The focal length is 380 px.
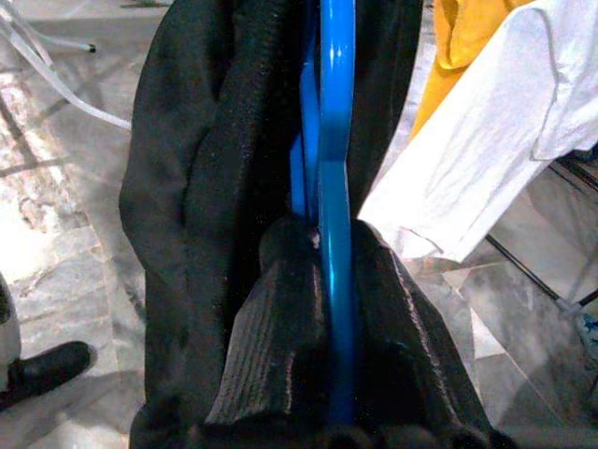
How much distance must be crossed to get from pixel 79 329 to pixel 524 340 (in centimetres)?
106.0

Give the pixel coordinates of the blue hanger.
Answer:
(334,141)

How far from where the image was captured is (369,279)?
6.7cm

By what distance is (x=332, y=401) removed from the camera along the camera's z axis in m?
0.062

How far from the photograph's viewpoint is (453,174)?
2.315 feet

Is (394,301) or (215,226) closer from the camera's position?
(394,301)

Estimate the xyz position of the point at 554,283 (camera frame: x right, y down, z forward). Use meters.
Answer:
(0.774, 0.195, 1.144)

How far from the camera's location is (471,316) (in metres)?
1.002

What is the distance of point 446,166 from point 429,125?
8.9 cm

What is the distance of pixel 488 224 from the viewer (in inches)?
31.84

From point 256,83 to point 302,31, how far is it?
1.8 cm

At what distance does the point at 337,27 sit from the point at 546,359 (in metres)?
1.171

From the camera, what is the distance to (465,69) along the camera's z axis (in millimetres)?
588

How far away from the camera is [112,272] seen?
816 millimetres

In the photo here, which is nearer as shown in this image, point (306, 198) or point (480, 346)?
point (306, 198)

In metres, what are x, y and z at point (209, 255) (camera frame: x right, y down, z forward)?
(-0.024, 0.010, 0.102)

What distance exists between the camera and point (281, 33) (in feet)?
0.278

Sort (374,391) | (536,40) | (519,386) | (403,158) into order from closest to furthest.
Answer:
(374,391) → (536,40) → (403,158) → (519,386)
